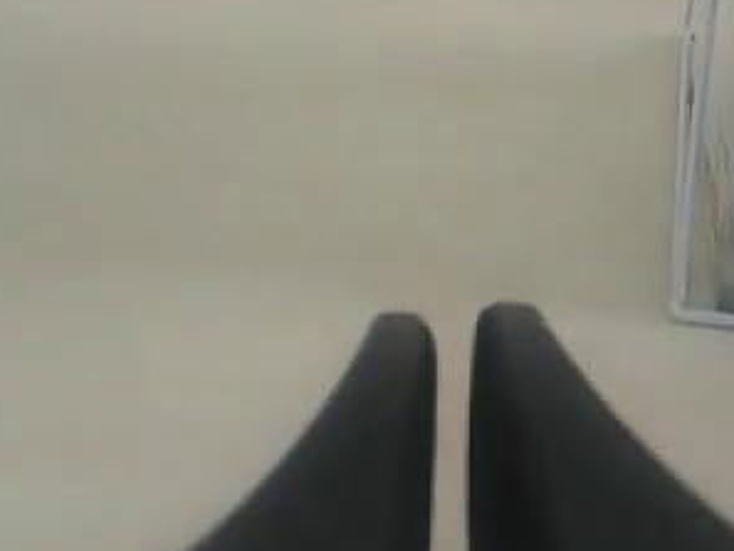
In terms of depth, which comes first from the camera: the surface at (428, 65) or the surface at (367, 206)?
the surface at (367, 206)
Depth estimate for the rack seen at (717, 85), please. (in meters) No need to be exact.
approximately 0.41 m
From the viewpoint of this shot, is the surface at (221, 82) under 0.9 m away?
yes
